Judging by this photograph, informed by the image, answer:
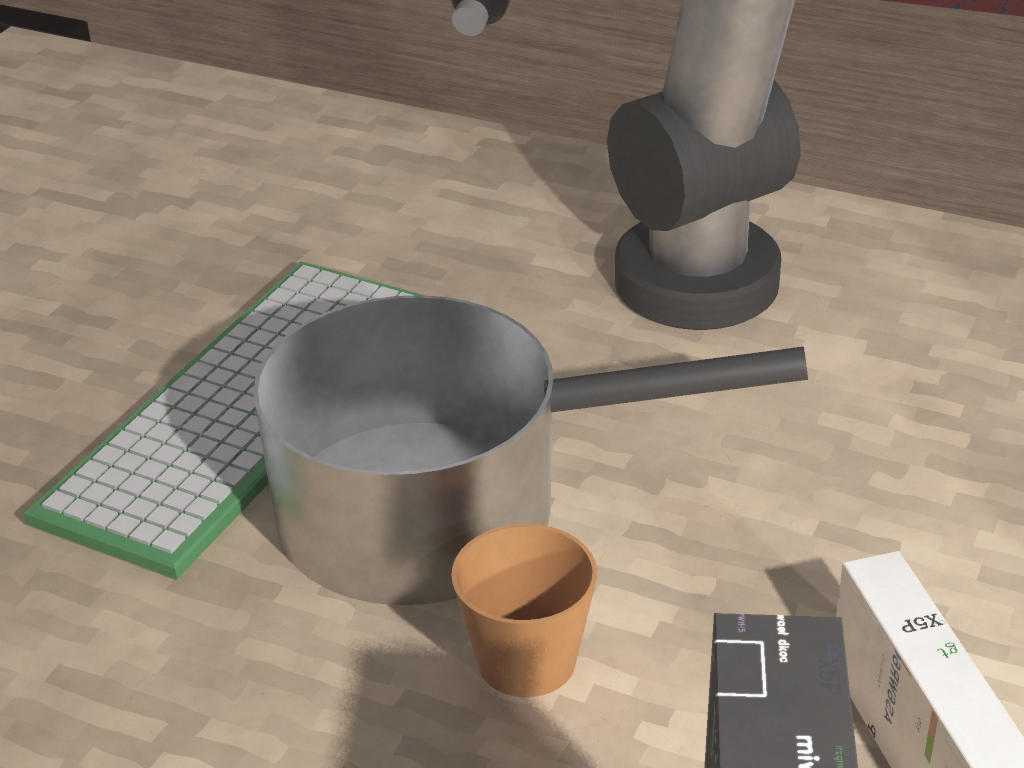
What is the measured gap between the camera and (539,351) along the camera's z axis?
1206mm

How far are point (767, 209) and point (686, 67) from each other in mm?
290

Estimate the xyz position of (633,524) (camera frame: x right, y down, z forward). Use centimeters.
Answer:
(8.5, 9.8, 123.1)

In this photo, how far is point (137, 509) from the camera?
1.230 metres

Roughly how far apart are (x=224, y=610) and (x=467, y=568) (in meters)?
0.180

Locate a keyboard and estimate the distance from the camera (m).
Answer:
[191, 440], 1.290 m

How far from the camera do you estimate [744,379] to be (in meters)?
1.148

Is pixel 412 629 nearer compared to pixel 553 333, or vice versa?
pixel 412 629

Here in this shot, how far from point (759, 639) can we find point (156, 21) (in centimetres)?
310.5

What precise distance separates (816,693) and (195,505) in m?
0.609

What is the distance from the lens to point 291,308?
142.4 cm

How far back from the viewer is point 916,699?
3.260 feet

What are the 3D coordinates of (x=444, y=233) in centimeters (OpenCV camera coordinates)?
(-5.9, -13.1, 154.2)

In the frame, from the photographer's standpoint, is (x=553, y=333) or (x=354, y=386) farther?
(x=553, y=333)

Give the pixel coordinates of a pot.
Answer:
[428, 415]

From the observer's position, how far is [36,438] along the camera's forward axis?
1.324 m

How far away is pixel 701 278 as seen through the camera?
1413 millimetres

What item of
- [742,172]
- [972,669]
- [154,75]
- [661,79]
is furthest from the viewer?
[661,79]

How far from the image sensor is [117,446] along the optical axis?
128.8cm
